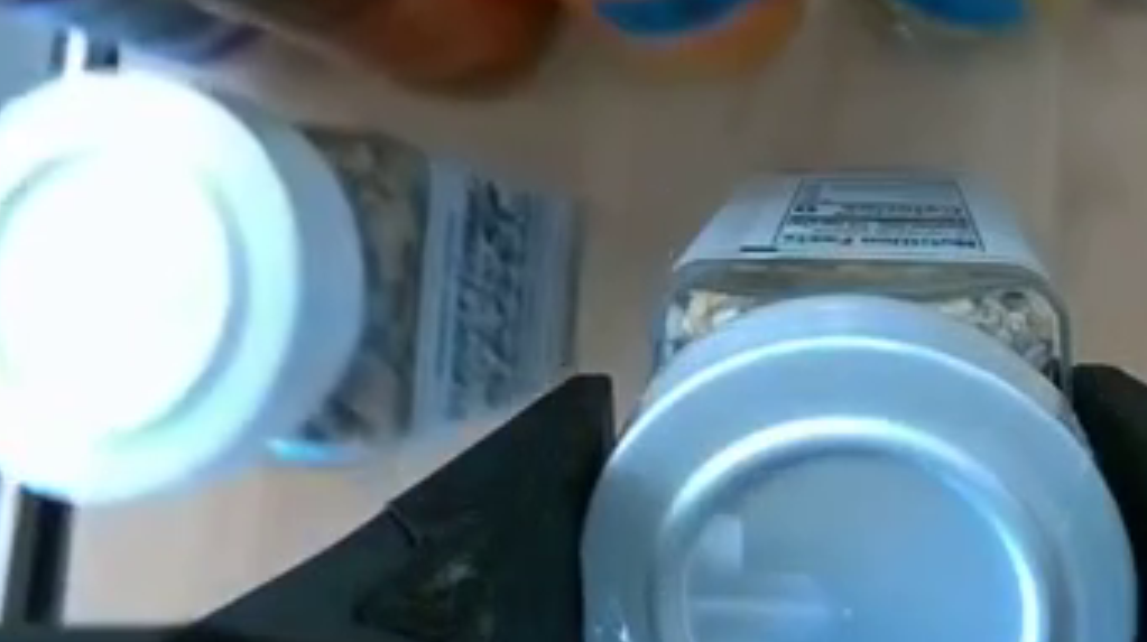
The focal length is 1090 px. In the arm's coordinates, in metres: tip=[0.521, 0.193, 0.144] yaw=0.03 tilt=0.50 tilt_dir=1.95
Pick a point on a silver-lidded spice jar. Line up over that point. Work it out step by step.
Silver-lidded spice jar: pixel (859, 556)
Where the gripper would land: (835, 417)
Gap right in the image ≈ 0.004 m
Gap up in the image ≈ -0.008 m
Image right, in the arm's axes = (cos(yaw), sin(yaw)) = (cos(0.03), sin(0.03)) = (1.000, 0.030)
Image up, in the arm's axes = (-sin(yaw), cos(yaw)) = (-0.030, 1.000)
Move = gap right * image right + gap up * image up = 0.004 * (1.000, 0.030) + (-0.008) * (-0.030, 1.000) = (0.004, -0.008) m
New position = tip + move = (0.521, 0.193) + (0.004, -0.008) = (0.525, 0.185) m
Length of the move = sqrt(0.004^2 + (-0.008)^2) = 0.009 m
Lined up already (within 0.02 m)? 0.009 < 0.02, so yes
